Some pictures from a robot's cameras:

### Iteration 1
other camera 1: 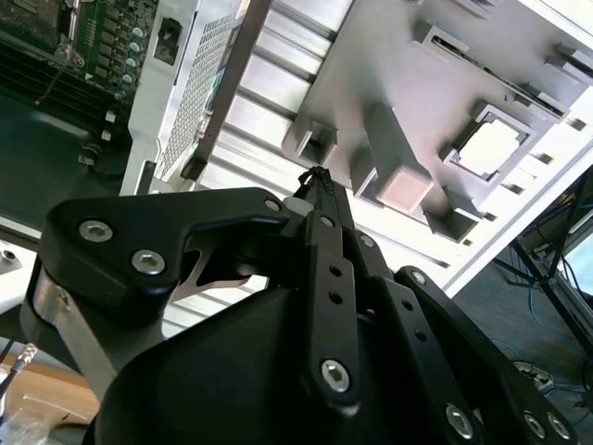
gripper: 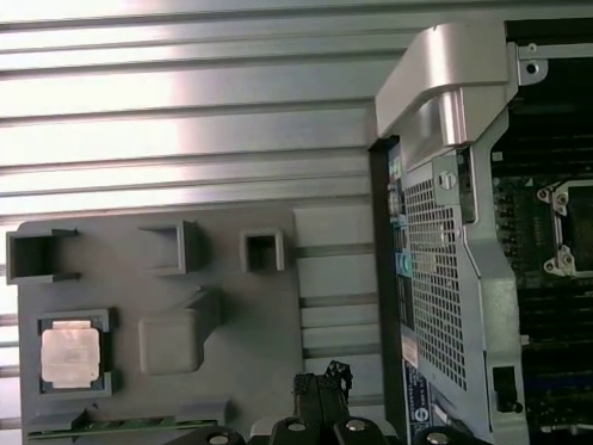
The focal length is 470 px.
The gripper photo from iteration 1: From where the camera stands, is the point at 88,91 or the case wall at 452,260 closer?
the case wall at 452,260

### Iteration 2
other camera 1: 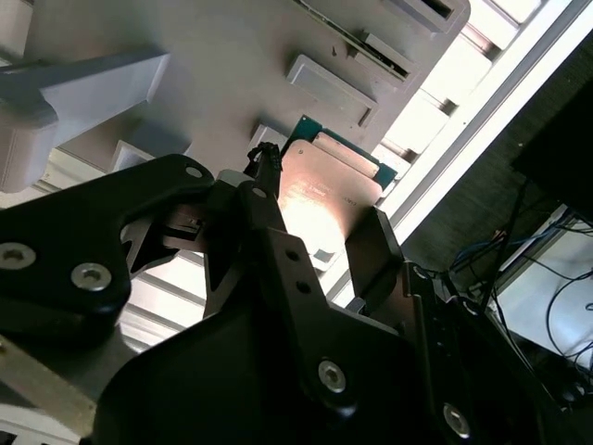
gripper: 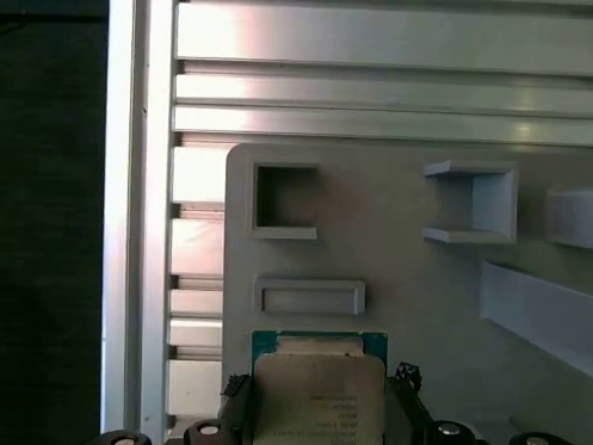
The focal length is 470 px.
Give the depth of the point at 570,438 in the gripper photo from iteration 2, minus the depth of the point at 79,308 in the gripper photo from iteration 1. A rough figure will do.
-10cm
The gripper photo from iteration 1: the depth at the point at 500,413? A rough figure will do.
~21cm
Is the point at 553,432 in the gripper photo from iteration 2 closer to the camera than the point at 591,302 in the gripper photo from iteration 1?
yes
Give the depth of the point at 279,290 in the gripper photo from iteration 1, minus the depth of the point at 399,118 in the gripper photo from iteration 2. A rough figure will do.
11cm
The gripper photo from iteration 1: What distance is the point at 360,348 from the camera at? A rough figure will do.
~38cm
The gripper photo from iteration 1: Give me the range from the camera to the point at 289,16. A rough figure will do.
~39cm
